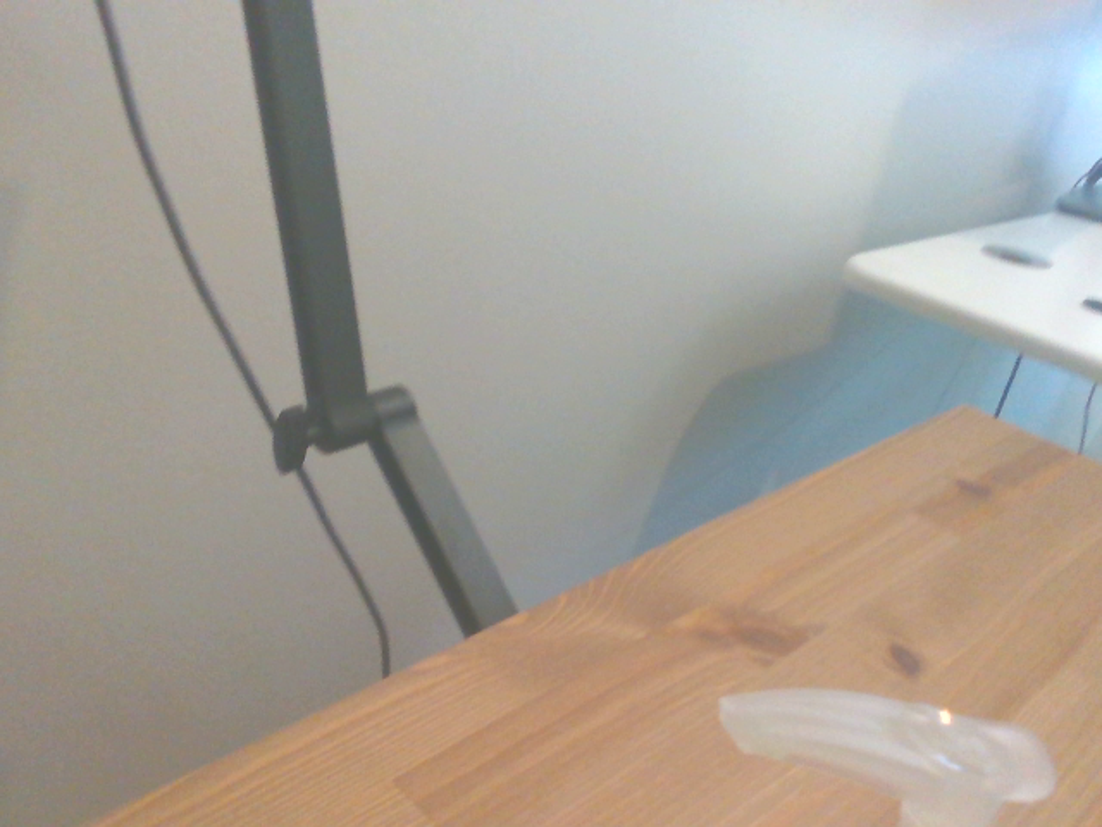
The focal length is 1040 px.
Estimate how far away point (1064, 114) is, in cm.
130.0
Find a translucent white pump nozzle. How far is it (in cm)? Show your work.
Position in the image: (896, 743)
Endpoints: (727, 731), (1052, 790)
Span in pixels = √((1052 - 727)² + (790 - 731)²) = 330 px
Physical span ≈ 12.6 cm
Distance = focal length × physical span / span in pixels = 1040 × 12.6 / 330 = 39.7 cm
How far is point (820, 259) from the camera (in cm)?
104.5
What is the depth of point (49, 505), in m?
0.594
